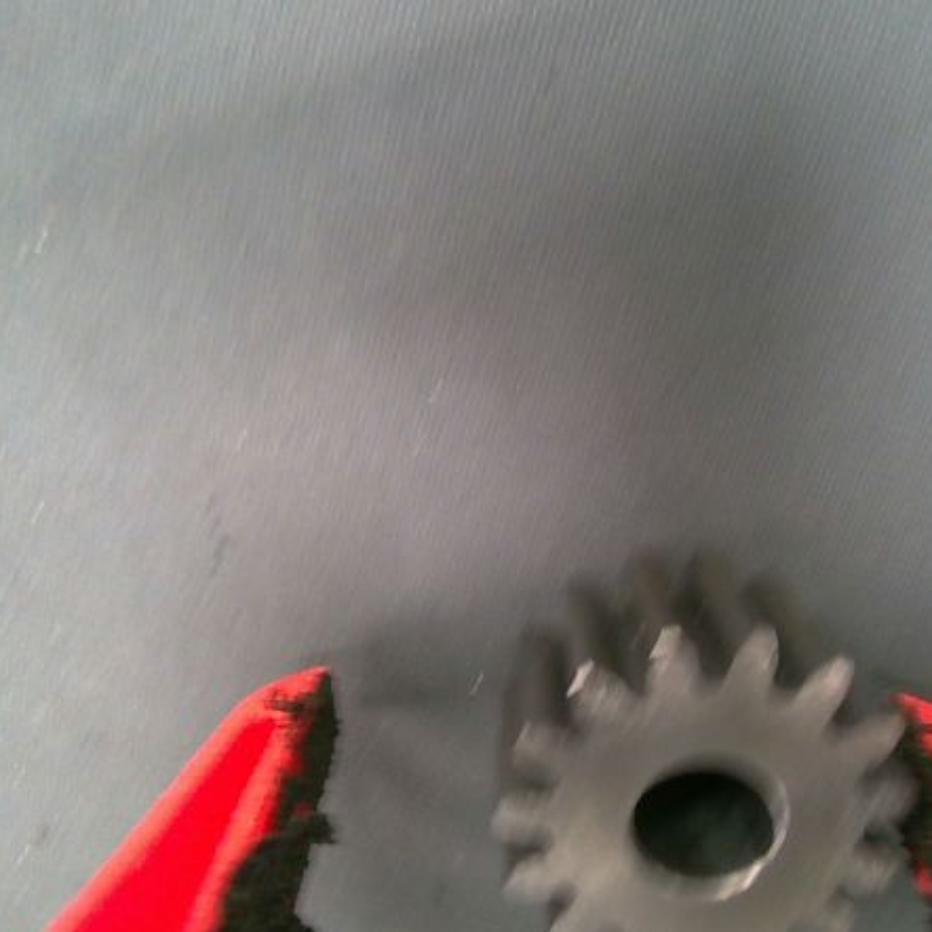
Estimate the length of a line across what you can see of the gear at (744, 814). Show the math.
Physical size ≈ 3.9 cm
Endpoints: (509, 782), (875, 832)
Apparent size = sqrt((875 - 509)^2 + (832 - 782)^2) = 369 px
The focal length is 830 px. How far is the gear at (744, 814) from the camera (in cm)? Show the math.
Distance from the camera = focal length * physical size / apparent size = 830 * 3.9 / 369 = 8.8 cm
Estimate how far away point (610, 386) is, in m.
0.096
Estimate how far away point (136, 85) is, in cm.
8.7
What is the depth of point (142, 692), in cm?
10.7
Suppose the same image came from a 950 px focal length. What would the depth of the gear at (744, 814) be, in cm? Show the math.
Distance from the camera = focal length * physical size / apparent size = 950 * 3.9 / 369 = 10.0 cm
